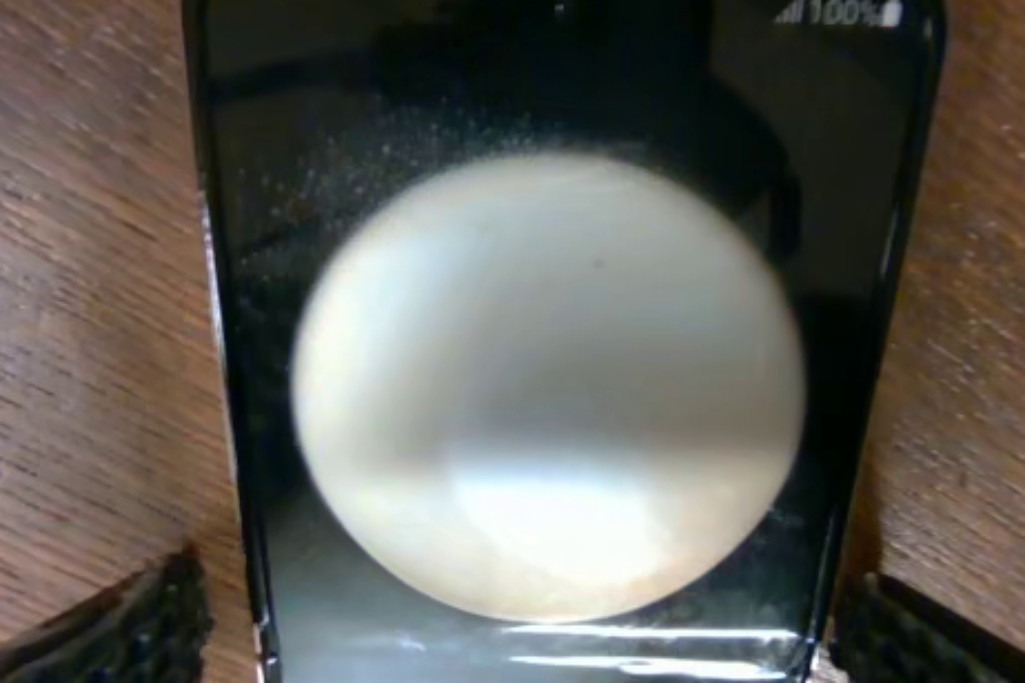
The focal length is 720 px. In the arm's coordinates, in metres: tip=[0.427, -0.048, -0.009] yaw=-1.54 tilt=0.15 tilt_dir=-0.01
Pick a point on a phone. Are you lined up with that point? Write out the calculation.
Phone: pixel (737, 72)
Spot straight below the gripper: (531, 608)
Gap right in the image ≈ 0.021 m
Gap up in the image ≈ 0.066 m
Image right, in the arm's axes = (cos(yaw), sin(yaw)) = (cos(-1.54), sin(-1.54)) = (0.031, -1.000)
Image up, in the arm's axes = (-sin(yaw), cos(yaw)) = (1.000, 0.031)
Move = gap right × image right + gap up × image up = 0.021 × (0.031, -1.000) + 0.066 × (1.000, 0.031) = (0.067, -0.019) m
Goal = tip + move = (0.427, -0.048) + (0.067, -0.019) = (0.494, -0.067) m
Length of the move = √(0.067² + (-0.019)²) = 0.070 m
Lined up (within 0.02 m)? 0.070 ≥ 0.02, so no
